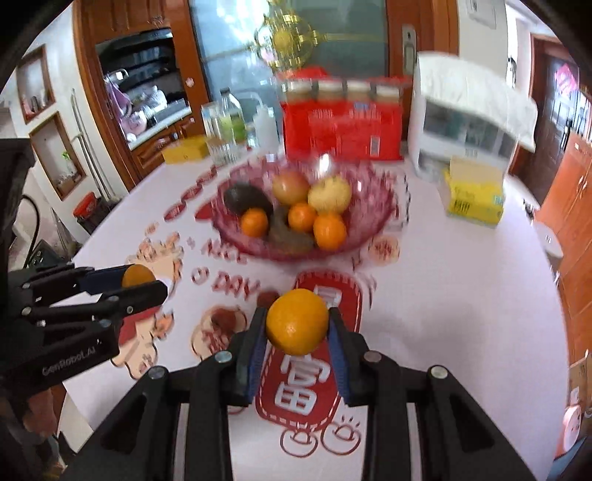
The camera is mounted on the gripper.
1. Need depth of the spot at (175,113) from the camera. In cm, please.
134.2 cm
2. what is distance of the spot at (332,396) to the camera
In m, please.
0.207 m
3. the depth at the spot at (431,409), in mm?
48 mm
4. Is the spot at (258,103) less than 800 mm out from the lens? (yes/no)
yes
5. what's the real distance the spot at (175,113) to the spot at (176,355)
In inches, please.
72.9 in
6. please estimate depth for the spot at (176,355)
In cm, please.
24.9 cm
